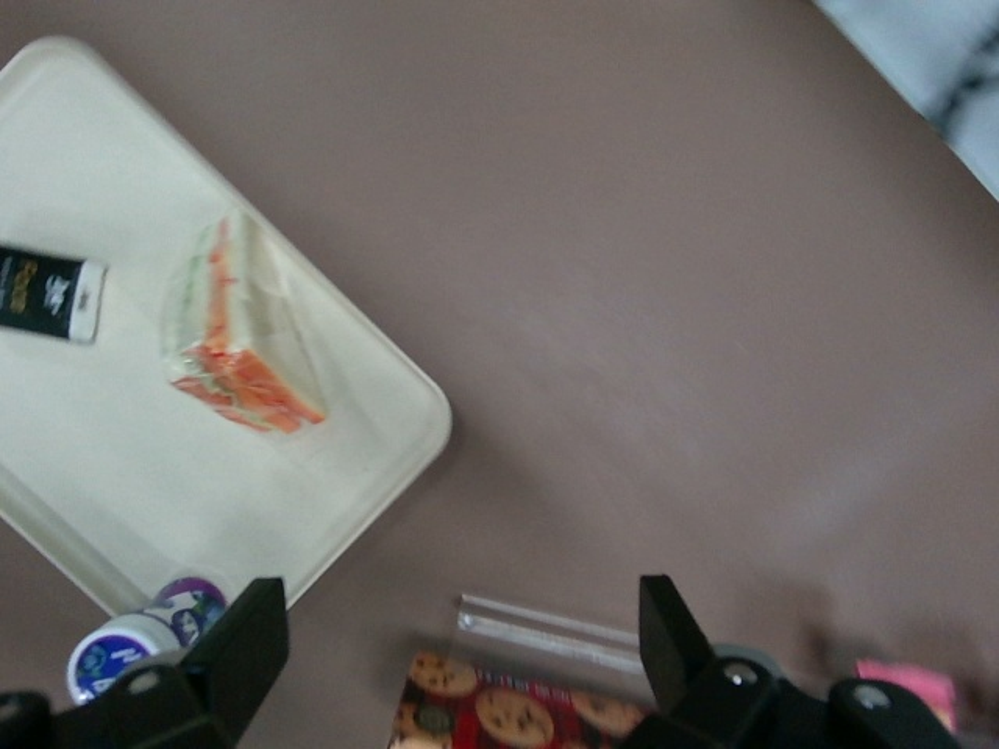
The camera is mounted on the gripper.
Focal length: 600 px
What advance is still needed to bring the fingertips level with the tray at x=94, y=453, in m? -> 0.253 meters
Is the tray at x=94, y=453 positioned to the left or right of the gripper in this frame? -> Left
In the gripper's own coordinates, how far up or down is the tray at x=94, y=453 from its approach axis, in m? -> 0.033 meters down
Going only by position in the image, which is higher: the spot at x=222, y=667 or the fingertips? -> The fingertips
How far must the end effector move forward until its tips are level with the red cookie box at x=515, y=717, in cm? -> 18.1 centimeters
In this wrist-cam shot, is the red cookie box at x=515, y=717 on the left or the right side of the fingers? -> Right
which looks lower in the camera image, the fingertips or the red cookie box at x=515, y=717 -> The red cookie box at x=515, y=717
